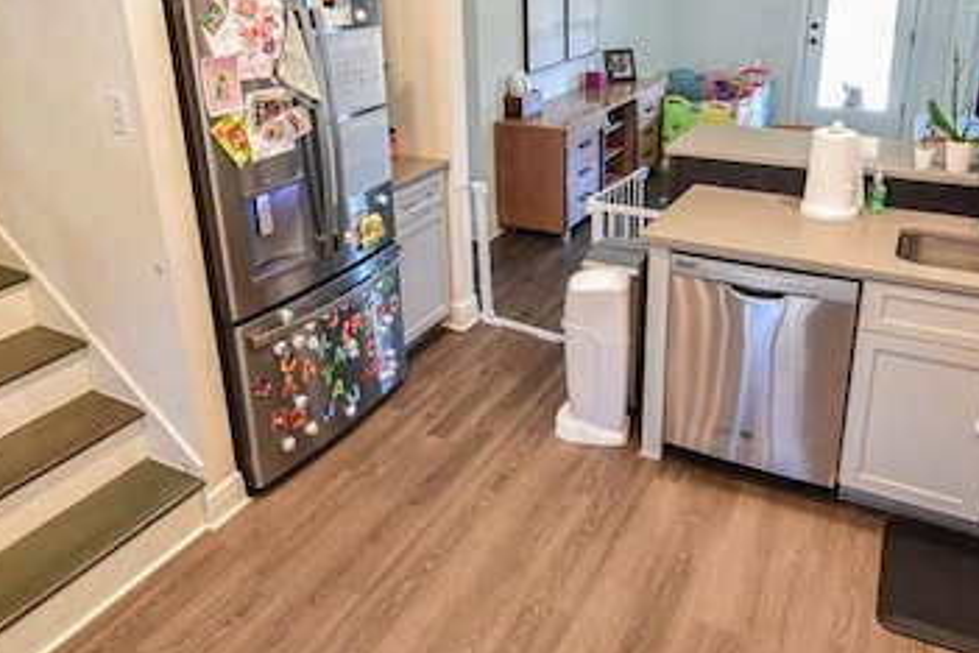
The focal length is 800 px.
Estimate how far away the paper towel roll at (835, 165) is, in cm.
263.9
